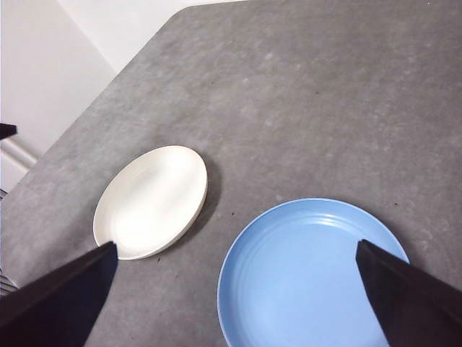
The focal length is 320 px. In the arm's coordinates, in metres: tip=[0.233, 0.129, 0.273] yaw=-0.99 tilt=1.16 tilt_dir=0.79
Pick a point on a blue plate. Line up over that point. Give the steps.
Blue plate: pixel (304, 275)
Where the gripper would land: below the picture
Gap right in the picture ≈ -0.030 m
Gap up in the picture ≈ 0.099 m
Picture right, in the arm's axes = (cos(yaw), sin(yaw)) = (cos(-0.99), sin(-0.99)) = (0.549, -0.836)
Picture up, in the arm's axes = (-sin(yaw), cos(yaw)) = (0.836, 0.549)
Move = gap right × picture right + gap up × picture up = -0.030 × (0.549, -0.836) + 0.099 × (0.836, 0.549) = (0.066, 0.079) m
Target = tip + move = (0.233, 0.129) + (0.066, 0.079) = (0.299, 0.208) m
Length of the move = √(0.066² + 0.079²) = 0.103 m
Lined up before the move (within 0.02 m)? 0.103 ≥ 0.02, so no
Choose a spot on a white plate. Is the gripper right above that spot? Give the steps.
White plate: pixel (151, 199)
Where the gripper would land: below the picture
Gap right in the picture ≈ -0.255 m
Gap up in the picture ≈ 0.260 m
Picture right, in the arm's axes = (cos(yaw), sin(yaw)) = (cos(-0.99), sin(-0.99)) = (0.549, -0.836)
Picture up, in the arm's axes = (-sin(yaw), cos(yaw)) = (0.836, 0.549)
Move = gap right × picture right + gap up × picture up = -0.255 × (0.549, -0.836) + 0.260 × (0.836, 0.549) = (0.077, 0.356) m
Target = tip + move = (0.233, 0.129) + (0.077, 0.356) = (0.310, 0.485) m
Length of the move = √(0.077² + 0.356²) = 0.364 m
Lined up (within 0.02 m)? 0.364 ≥ 0.02, so no
